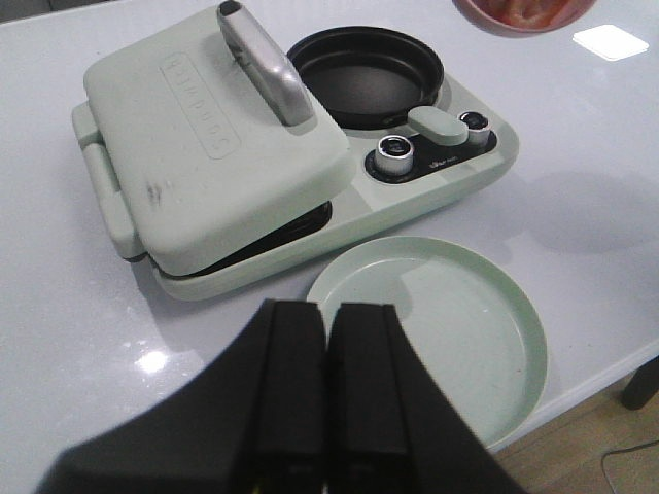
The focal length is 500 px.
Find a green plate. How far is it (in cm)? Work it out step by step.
Location: (472, 326)
Edges: (349, 250), (541, 393)
Size in pixels = sqrt((541 - 349)^2 + (393 - 250)^2) = 239 px
Physical size ≈ 17.8 cm
Depth = focal length * physical size / size in pixels = 500 * 17.8 / 239 = 37.2 cm
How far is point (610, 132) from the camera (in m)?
0.570
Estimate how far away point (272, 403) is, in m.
0.080
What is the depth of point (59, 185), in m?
0.514
